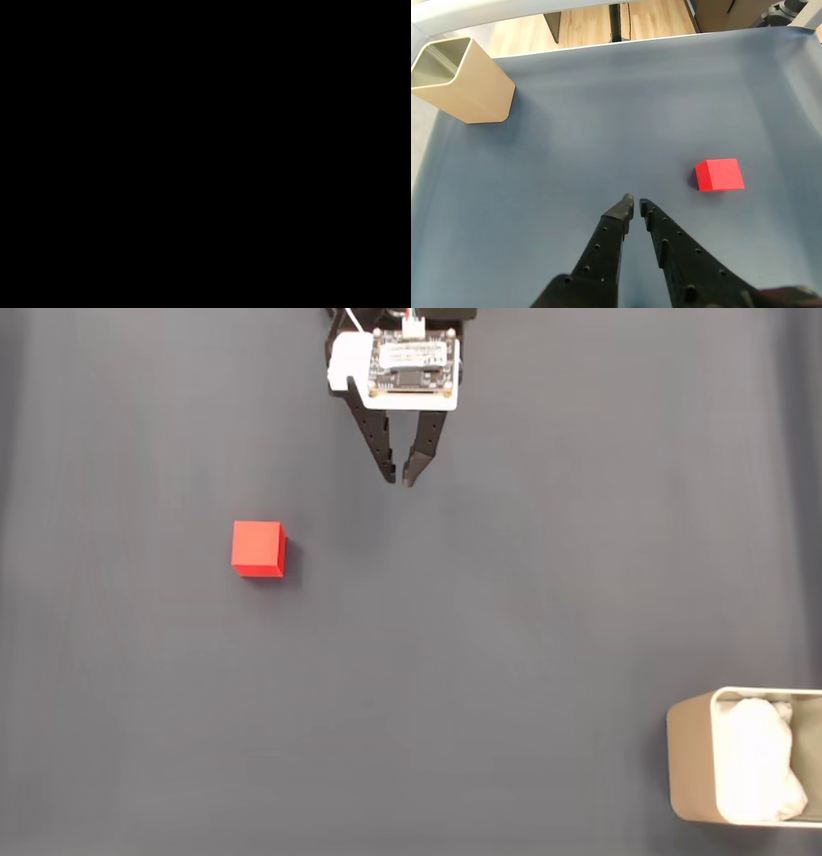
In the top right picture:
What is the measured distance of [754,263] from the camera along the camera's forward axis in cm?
19.4

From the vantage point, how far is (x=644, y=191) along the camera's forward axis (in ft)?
0.754
